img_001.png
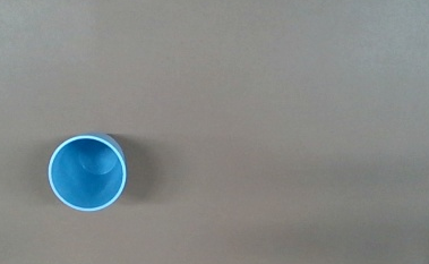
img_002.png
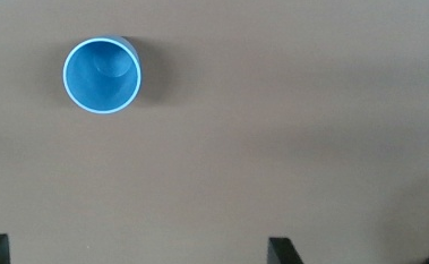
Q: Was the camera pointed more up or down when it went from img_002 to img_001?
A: Up
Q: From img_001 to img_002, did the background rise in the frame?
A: Yes
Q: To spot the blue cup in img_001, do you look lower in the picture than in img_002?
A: Yes
